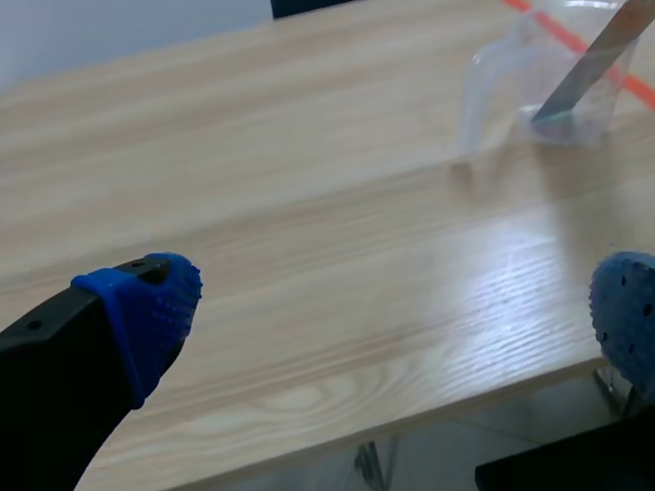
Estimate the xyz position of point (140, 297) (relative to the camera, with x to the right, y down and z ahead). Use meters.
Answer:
(-0.035, 0.010, 0.094)

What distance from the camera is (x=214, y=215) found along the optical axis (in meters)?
0.405

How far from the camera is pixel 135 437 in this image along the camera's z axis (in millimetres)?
278

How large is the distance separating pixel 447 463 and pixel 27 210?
2.708 ft

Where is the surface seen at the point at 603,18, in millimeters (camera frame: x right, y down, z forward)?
(214, -176, 371)

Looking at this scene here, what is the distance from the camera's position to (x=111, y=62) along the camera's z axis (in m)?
0.665

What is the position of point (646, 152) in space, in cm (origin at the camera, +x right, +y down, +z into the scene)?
(24.9, -7.2, 37.0)

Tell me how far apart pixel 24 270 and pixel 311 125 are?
0.887ft

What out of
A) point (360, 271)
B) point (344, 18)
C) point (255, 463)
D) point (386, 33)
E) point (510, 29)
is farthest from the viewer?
point (344, 18)

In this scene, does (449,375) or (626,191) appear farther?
(626,191)

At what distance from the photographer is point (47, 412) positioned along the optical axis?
0.075 meters

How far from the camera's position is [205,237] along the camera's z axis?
388 millimetres

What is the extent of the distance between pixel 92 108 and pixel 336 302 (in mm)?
420

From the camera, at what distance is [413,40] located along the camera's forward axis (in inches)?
22.46

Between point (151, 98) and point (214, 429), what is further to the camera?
point (151, 98)

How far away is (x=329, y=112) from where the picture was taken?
48.7cm

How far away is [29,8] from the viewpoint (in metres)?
0.662

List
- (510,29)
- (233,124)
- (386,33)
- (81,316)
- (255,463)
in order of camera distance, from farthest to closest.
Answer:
(386,33)
(510,29)
(233,124)
(255,463)
(81,316)

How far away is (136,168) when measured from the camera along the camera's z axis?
47.4 cm

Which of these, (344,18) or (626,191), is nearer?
(626,191)

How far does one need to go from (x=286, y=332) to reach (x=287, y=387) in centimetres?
3.8

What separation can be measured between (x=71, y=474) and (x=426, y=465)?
38.15 inches

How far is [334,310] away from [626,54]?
267 mm
